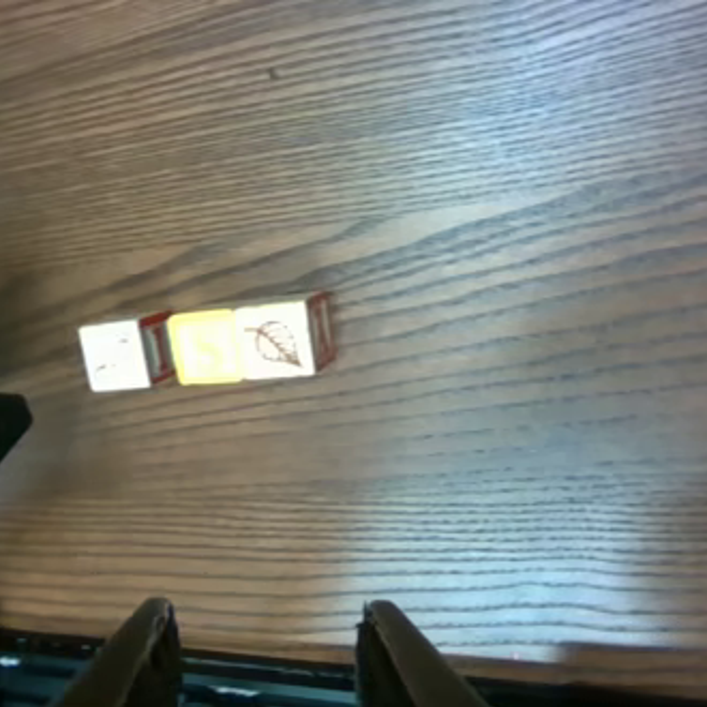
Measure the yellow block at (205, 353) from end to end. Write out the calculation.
True span ≈ 3.0 cm
Edge pixels: (200, 310), (209, 383)
Span in the image = √((209 - 200)² + (383 - 310)²) = 74 px
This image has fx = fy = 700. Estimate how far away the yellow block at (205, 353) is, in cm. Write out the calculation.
Distance from the camera = focal length · true span / span in the image = 700 · 3.0 / 74 = 28.4 cm
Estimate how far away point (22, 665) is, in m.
0.390
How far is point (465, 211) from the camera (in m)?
0.264
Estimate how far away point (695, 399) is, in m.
0.250
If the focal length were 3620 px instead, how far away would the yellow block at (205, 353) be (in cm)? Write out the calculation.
Distance from the camera = focal length · true span / span in the image = 3620 · 3.0 / 74 = 146.8 cm
